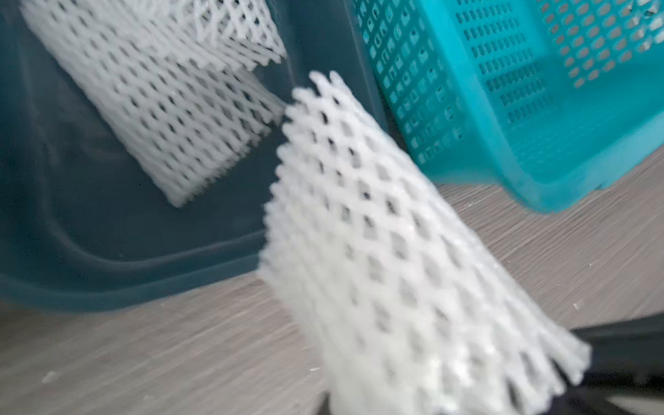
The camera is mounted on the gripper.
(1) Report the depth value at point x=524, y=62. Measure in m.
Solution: 0.320 metres
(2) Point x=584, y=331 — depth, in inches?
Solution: 3.5 inches
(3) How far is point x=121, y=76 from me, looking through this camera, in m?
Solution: 0.180 metres
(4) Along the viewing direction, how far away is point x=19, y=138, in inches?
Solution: 7.2 inches
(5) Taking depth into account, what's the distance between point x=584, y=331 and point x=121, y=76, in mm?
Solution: 202 millimetres
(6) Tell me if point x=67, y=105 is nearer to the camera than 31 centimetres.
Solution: yep
